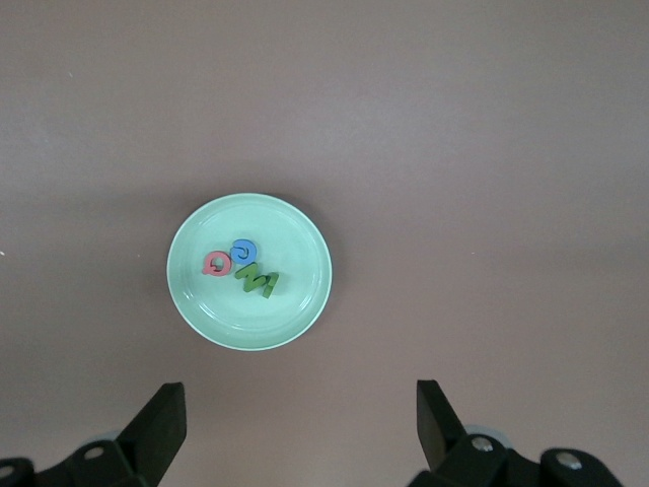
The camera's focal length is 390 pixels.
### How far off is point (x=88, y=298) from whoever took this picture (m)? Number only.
0.494

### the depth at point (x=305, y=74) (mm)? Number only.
457

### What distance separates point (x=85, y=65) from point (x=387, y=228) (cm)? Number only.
40.1

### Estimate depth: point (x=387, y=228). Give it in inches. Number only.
19.6

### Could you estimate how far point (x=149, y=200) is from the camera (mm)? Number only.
475

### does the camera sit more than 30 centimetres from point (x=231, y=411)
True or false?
true

